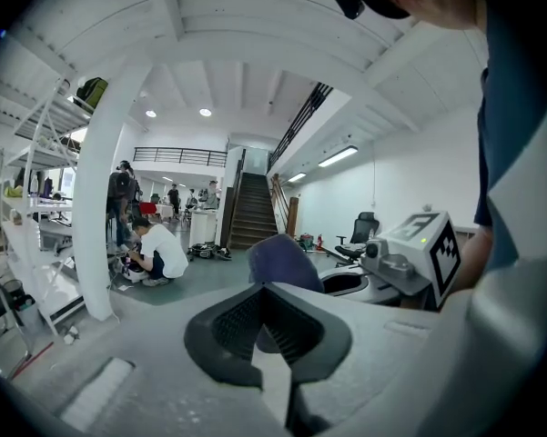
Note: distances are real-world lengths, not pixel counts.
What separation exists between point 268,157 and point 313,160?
3440 mm

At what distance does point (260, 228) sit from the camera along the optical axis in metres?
3.42

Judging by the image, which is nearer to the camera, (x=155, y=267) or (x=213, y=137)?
(x=155, y=267)

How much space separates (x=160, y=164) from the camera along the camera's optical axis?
489.7cm

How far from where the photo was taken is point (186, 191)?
612.7 cm

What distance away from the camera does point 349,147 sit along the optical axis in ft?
6.99

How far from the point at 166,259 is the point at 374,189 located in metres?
3.30

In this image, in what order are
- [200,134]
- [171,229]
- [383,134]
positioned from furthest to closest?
[200,134] → [171,229] → [383,134]

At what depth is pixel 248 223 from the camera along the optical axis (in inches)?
135.28

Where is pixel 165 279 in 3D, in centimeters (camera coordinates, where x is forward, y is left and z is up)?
(113.4, 112.9, -64.8)

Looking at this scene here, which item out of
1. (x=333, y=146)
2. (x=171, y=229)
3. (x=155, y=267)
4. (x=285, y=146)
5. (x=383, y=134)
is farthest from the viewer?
(x=285, y=146)

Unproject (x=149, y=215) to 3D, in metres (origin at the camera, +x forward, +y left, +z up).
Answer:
(3.605, 4.123, 0.083)

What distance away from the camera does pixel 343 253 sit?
215.3cm

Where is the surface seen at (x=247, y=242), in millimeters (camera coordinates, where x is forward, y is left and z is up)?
(2971, 583, -527)

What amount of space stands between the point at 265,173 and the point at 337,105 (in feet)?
16.97

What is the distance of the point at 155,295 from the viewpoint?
91.6 centimetres

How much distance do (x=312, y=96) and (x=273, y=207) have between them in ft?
10.31

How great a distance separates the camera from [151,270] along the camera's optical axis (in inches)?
39.13

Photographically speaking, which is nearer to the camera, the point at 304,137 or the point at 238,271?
the point at 238,271

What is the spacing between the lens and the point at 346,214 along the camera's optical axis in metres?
2.97

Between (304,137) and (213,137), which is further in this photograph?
(213,137)

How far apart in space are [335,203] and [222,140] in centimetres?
558.0

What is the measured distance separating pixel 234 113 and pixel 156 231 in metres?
6.27
